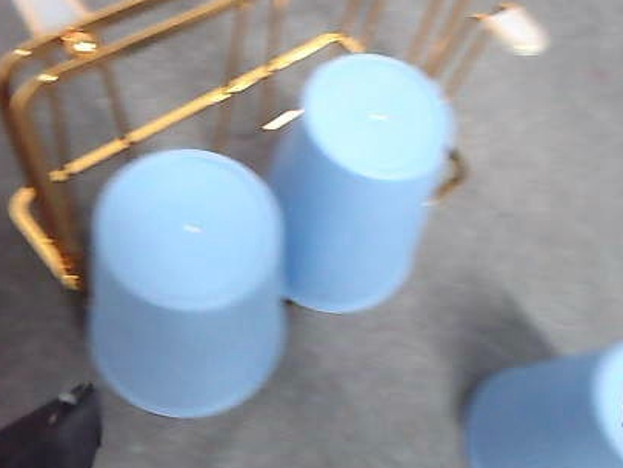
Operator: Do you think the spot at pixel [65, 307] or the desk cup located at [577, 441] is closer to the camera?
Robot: the desk cup located at [577, 441]
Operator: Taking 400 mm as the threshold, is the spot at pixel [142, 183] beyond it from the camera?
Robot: no
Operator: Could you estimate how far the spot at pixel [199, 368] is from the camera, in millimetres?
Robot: roughly 261 mm
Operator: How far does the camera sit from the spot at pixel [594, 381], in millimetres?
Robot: roughly 279 mm
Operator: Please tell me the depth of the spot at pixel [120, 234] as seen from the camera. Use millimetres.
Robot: roughly 221 mm
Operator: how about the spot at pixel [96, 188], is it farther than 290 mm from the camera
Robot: yes
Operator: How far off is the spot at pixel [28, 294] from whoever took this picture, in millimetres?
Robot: roughly 361 mm
